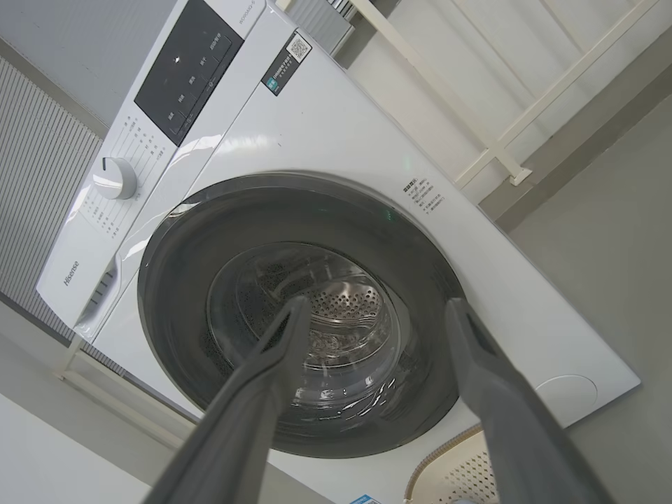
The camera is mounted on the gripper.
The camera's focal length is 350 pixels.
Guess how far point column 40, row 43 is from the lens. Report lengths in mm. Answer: 1207 millimetres
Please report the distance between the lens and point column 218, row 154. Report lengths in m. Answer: 0.452 metres
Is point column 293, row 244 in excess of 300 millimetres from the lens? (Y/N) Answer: Y
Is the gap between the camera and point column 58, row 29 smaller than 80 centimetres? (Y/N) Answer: N
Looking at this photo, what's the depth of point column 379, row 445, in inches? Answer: 20.9 inches
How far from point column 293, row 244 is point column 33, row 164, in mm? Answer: 1499 millimetres
